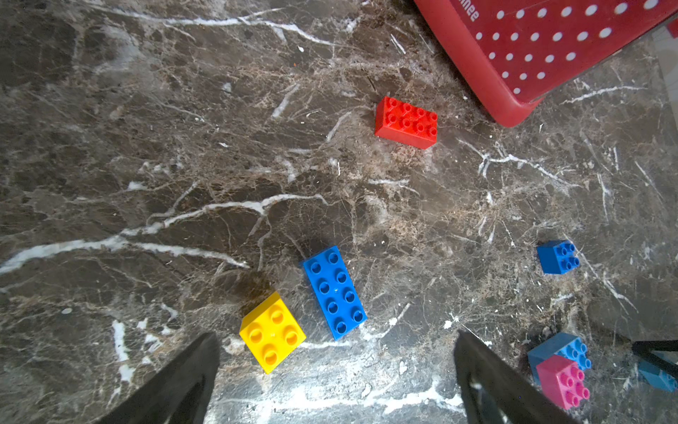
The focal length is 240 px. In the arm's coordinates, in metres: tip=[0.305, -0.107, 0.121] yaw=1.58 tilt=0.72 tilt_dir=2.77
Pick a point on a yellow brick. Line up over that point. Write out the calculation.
Yellow brick: at (272, 333)
Spot straight below the gripper: (294, 302)
Offset right in the picture ≈ -0.020 m
Offset up in the picture ≈ -0.012 m
Picture right, in the arm's axes = (cos(yaw), sin(yaw)) = (cos(1.58), sin(1.58)) = (-0.009, 1.000)
Picture up, in the arm's axes = (-sin(yaw), cos(yaw)) = (-1.000, -0.009)
Move = offset right * picture right + offset up * picture up = -0.020 * (-0.009, 1.000) + (-0.012) * (-1.000, -0.009) = (0.012, -0.020) m
Target = tip + move = (0.305, -0.107) + (0.012, -0.020) = (0.317, -0.127) m
Length of the move = sqrt(0.012^2 + (-0.020)^2) = 0.023 m
Lined up already (within 0.02 m)? 0.023 >= 0.02, so no
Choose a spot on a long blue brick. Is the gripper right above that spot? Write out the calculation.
Long blue brick: at (334, 291)
Spot straight below the gripper: (294, 302)
Offset right in the picture ≈ 0.028 m
Offset up in the picture ≈ 0.009 m
Picture right, in the arm's axes = (cos(yaw), sin(yaw)) = (cos(1.58), sin(1.58)) = (-0.009, 1.000)
Picture up, in the arm's axes = (-sin(yaw), cos(yaw)) = (-1.000, -0.009)
Move = offset right * picture right + offset up * picture up = 0.028 * (-0.009, 1.000) + 0.009 * (-1.000, -0.009) = (-0.009, 0.028) m
Target = tip + move = (0.305, -0.107) + (-0.009, 0.028) = (0.296, -0.079) m
Length of the move = sqrt((-0.009)^2 + 0.028^2) = 0.029 m
Lined up (within 0.02 m)? 0.029 >= 0.02, so no
